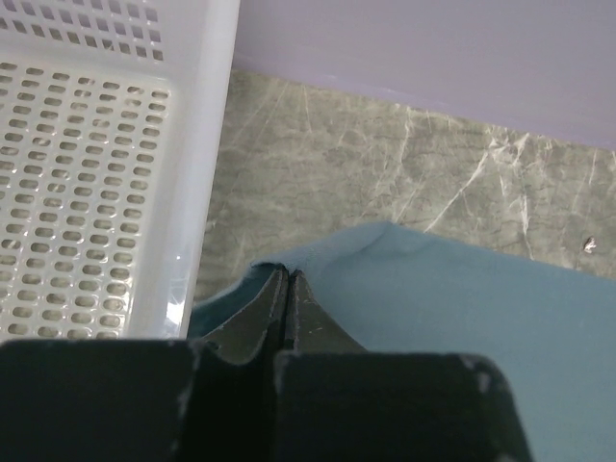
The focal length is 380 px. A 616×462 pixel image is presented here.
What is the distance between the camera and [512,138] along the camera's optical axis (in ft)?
1.018

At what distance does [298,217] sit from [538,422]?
0.219 m

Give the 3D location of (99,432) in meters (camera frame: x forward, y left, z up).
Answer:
(0.029, 0.016, -0.016)

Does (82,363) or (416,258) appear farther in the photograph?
(416,258)

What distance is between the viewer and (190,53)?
0.235m

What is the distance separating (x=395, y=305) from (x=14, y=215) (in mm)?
248

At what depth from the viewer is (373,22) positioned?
233 millimetres

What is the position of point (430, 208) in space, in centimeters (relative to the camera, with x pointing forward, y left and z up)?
(28.2, -9.3, 1.9)

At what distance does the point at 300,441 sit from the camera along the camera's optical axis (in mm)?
29

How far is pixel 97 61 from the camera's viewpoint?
0.813 feet

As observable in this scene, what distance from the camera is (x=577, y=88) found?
0.874ft

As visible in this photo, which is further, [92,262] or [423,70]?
[423,70]

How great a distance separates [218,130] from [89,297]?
14.0 cm

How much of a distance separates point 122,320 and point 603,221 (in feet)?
1.215

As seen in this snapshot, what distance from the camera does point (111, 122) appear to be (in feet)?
0.807

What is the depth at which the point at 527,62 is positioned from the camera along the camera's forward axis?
0.247 meters

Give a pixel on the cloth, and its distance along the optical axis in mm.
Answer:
(462, 308), 267 mm

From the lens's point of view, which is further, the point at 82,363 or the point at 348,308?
the point at 348,308
